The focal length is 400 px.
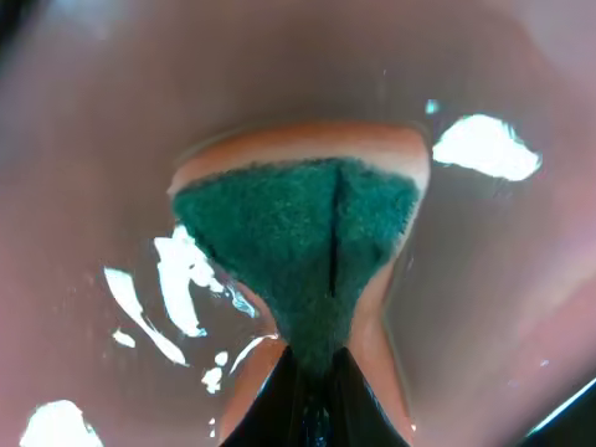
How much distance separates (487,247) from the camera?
0.105m

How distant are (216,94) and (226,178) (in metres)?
0.020

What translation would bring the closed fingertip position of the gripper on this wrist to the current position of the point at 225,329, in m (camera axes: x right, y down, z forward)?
(-0.023, -0.005, 0.017)

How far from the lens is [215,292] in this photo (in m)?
0.108

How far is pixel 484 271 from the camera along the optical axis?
0.352 feet

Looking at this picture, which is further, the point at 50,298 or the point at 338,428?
the point at 50,298

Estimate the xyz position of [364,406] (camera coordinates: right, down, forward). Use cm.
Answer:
(1.1, 3.0, 6.5)

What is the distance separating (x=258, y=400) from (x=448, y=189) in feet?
0.221

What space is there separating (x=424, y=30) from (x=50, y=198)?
0.097 metres

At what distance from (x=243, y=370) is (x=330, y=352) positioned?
0.129ft

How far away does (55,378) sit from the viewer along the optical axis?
118 mm

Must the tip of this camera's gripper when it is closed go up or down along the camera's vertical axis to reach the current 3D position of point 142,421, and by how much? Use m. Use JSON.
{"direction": "down", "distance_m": 0.026}

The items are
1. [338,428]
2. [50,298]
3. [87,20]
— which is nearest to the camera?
[338,428]

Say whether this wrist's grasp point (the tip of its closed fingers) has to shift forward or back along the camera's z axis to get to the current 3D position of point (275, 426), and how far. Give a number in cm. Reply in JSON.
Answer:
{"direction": "back", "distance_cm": 3.5}

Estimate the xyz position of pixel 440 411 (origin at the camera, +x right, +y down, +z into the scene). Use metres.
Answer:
(0.044, 0.058, 0.122)

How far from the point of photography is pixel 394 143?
9.5cm

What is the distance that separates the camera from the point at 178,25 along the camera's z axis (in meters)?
0.089

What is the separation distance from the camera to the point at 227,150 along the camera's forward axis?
9.6 centimetres

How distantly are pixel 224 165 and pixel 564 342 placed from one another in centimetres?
10.8

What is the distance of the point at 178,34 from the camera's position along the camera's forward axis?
90 mm

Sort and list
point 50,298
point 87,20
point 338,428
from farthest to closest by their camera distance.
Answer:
point 50,298 > point 87,20 > point 338,428

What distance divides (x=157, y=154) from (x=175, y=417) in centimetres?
7.9

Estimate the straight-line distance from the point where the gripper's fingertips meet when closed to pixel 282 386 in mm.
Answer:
24

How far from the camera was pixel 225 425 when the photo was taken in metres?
0.122

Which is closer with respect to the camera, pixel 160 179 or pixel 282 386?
pixel 282 386

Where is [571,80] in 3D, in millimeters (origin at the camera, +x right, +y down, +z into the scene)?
(65, -34, 92)
